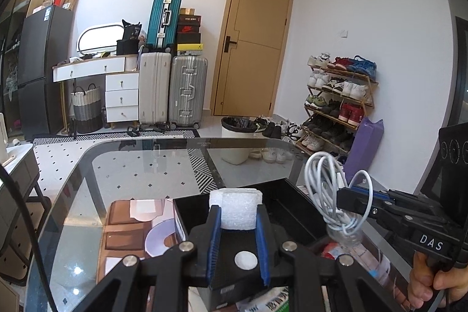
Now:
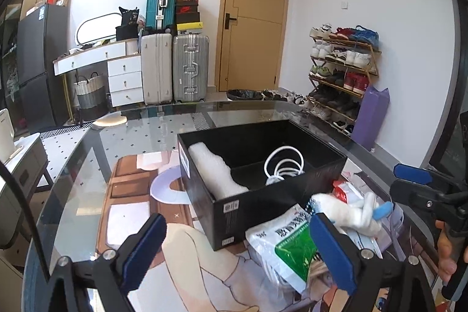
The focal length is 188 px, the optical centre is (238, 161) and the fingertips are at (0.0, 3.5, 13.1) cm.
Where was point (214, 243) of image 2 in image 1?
[209, 307]
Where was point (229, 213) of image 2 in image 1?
[225, 293]
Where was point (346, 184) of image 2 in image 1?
[337, 248]
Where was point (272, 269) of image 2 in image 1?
out of view
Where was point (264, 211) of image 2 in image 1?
[256, 285]
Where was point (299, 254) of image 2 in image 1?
out of view
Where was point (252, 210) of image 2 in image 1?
[245, 287]
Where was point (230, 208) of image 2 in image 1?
[226, 290]
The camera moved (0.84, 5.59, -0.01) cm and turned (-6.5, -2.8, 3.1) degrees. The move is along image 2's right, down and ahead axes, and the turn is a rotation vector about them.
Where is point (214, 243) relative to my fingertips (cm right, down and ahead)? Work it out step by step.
Match in image 1: (209, 307)
Lens distortion: too large to triangulate
Estimated depth ≈ 16.5 cm
Right of the camera ≈ -2.3 cm
Down from the camera ≈ 7.7 cm
From the fingertips = (right, down, depth) − fingertips = (-2.3, 7.7, 16.5) − (0.0, 3.5, 13.1) = (-2.3, 4.2, 3.4) cm
Between the fingers? no
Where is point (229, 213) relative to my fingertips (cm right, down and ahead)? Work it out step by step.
Match in image 1: (225, 293)
Lens distortion: too large to triangulate
Estimated depth ≈ 14.6 cm
Right of the camera = (x − centre x) × depth ÷ focal length = (229 − 238) × 14.6 ÷ 188 = -0.7 cm
Down from the camera = (y − centre y) × depth ÷ focal length = (213 − 161) × 14.6 ÷ 188 = 4.0 cm
From the fingertips = (right, down, depth) − fingertips = (-0.7, 4.0, 14.6) − (0.0, 3.5, 13.1) = (-0.7, 0.5, 1.5) cm
Between the fingers? maybe
